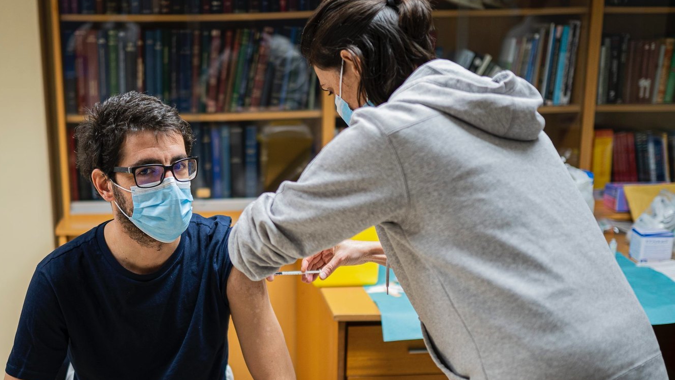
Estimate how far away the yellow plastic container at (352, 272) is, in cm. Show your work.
Edge pixels: (313, 281), (377, 281)
True size ~ 19.5 cm
Apparent size = 377 - 313 = 64 px
Focal length ~ 760 px
Depth = focal length * true size / apparent size = 760 * 19.5 / 64 = 231.6 cm
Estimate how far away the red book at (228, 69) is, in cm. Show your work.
Edge pixels: (233, 32), (219, 111)
True size ~ 30.1 cm
Apparent size = sqrt((233 - 219)**2 + (111 - 32)**2) = 80 px
Depth = focal length * true size / apparent size = 760 * 30.1 / 80 = 285.9 cm
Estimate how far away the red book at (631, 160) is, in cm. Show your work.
Edge pixels: (629, 131), (631, 182)
True size ~ 19.7 cm
Apparent size = sqrt((631 - 629)**2 + (182 - 131)**2) = 51 px
Depth = focal length * true size / apparent size = 760 * 19.7 / 51 = 293.6 cm
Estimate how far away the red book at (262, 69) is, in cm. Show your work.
Edge pixels: (268, 27), (254, 111)
True size ~ 31.9 cm
Apparent size = sqrt((268 - 254)**2 + (111 - 27)**2) = 85 px
Depth = focal length * true size / apparent size = 760 * 31.9 / 85 = 285.2 cm
